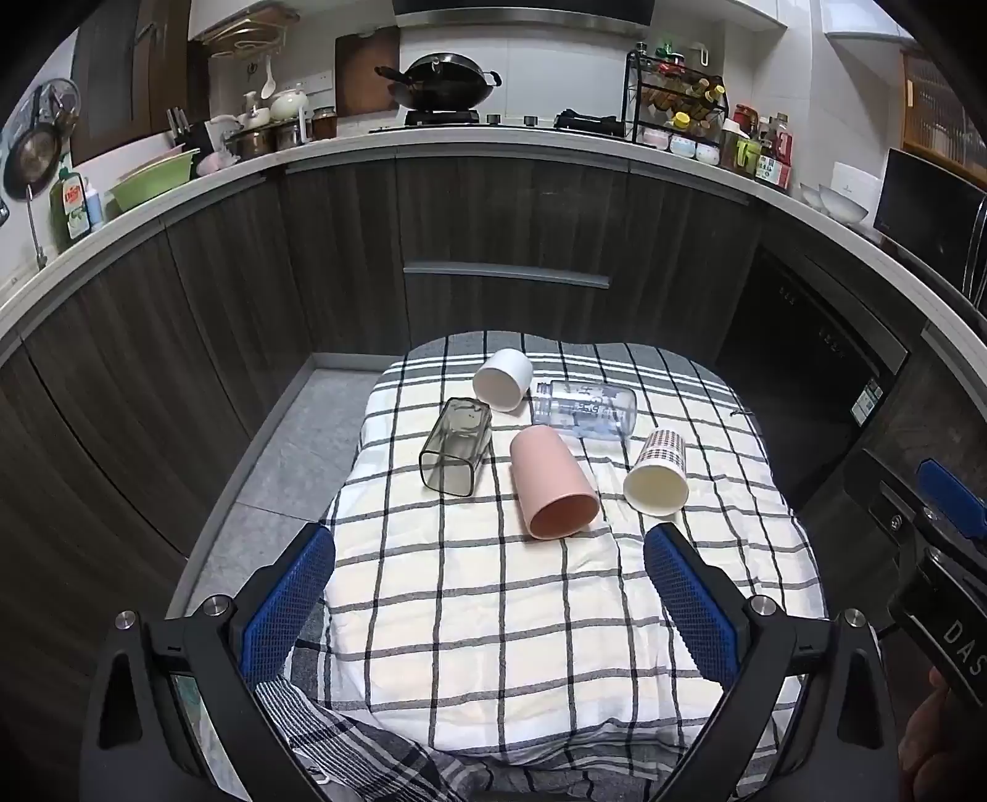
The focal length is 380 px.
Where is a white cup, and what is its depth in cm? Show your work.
Position in the image: (503, 380)
Opposite edges: (484, 363), (525, 394)
Span in pixels = sqrt((525 - 484)^2 + (394 - 363)^2) = 51 px
Real span: about 6.4 cm
Depth = focal length * real span / span in pixels = 380 * 6.4 / 51 = 47.7 cm
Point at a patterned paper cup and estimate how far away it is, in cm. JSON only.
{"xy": [657, 472], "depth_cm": 36.4}
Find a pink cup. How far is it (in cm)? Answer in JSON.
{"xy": [553, 485], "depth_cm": 34.1}
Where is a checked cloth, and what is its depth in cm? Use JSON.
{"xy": [494, 617], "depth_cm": 31.0}
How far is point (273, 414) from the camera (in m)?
1.07
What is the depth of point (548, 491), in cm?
33.8
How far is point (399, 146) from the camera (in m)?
0.77
